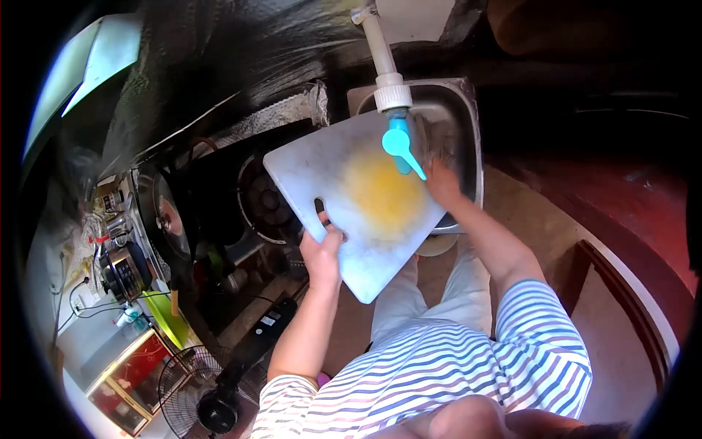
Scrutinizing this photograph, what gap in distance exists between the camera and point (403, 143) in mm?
223

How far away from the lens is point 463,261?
0.662 metres

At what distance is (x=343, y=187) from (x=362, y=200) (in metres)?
0.041

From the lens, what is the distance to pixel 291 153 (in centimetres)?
33.6

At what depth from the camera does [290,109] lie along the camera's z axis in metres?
0.493

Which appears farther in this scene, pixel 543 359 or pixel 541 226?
pixel 541 226

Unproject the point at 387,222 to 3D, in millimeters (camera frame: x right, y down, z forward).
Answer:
(46, 4, 413)

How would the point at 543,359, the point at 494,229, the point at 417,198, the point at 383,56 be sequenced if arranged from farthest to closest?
1. the point at 417,198
2. the point at 494,229
3. the point at 383,56
4. the point at 543,359

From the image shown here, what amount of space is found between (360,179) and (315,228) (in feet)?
0.408

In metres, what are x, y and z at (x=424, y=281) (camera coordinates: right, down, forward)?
(0.370, 0.365, 1.271)

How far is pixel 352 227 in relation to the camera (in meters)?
0.373

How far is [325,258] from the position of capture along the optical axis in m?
0.320

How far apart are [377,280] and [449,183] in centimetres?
25.4

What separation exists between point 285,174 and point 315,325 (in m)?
0.239

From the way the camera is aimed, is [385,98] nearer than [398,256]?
Yes

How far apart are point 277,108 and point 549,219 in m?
1.258

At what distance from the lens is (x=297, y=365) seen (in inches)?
11.76

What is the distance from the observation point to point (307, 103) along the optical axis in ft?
1.552

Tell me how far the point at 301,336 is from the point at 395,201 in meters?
0.297

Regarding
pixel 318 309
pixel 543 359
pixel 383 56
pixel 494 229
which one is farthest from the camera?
pixel 494 229

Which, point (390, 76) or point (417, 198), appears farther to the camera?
point (417, 198)

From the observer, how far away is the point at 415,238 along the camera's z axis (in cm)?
45.0

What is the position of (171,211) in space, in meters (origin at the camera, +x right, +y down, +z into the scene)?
(-0.638, -0.029, 0.550)
